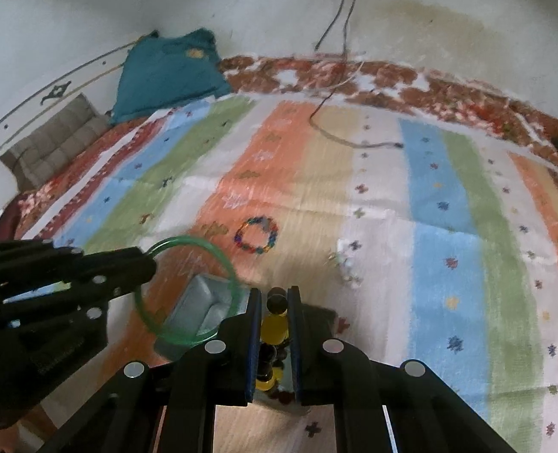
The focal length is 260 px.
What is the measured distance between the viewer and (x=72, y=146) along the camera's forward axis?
0.584 metres

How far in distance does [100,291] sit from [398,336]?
26.8cm

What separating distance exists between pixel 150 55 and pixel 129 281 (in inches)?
41.94

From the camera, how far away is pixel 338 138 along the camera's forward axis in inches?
20.41

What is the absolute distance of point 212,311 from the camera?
266 mm

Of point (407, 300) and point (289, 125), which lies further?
point (289, 125)

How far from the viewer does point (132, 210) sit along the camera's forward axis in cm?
40.8

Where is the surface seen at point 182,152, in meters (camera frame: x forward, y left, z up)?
(0.519, 0.205, 0.157)

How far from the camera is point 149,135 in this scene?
607mm

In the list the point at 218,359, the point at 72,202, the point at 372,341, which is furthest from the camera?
the point at 72,202

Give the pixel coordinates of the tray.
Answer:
(202, 301)

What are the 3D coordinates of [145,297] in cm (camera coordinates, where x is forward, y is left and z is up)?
(28.0, 16.1, -8.5)

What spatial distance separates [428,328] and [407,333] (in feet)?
0.095

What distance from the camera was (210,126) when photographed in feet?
1.949

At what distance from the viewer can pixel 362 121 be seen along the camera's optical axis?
57.0 cm

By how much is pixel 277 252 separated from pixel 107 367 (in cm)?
25.6

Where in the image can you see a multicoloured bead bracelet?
(256, 235)

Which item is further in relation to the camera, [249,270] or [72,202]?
[72,202]

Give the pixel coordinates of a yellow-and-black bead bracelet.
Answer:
[274,326]

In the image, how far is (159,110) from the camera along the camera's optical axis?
0.702 m
